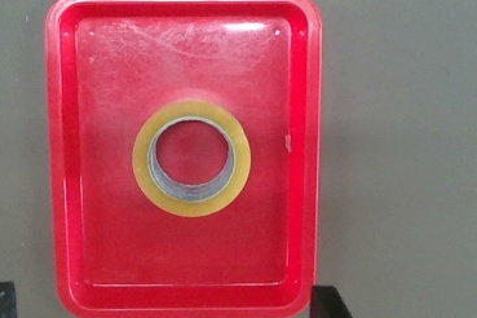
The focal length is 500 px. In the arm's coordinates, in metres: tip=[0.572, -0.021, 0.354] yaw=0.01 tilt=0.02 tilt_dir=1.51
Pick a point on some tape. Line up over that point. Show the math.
Tape: at (179, 198)
Going straight down, the gripper lands at: (186, 140)
Gap right in the image: about -0.007 m
Gap up in the image: about -0.050 m
Image right, in the arm's axes = (cos(yaw), sin(yaw)) = (cos(0.01), sin(0.01)) = (1.000, 0.010)
Image up, in the arm's axes = (-sin(yaw), cos(yaw)) = (-0.010, 1.000)
Move = gap right * image right + gap up * image up = -0.007 * (1.000, 0.010) + (-0.050) * (-0.010, 1.000) = (-0.007, -0.050) m
Target = tip + move = (0.572, -0.021) + (-0.007, -0.050) = (0.565, -0.071) m
Distance to move = sqrt((-0.007)^2 + (-0.050)^2) = 0.050 m
Lined up already (within 0.02 m)? 0.050 >= 0.02, so no
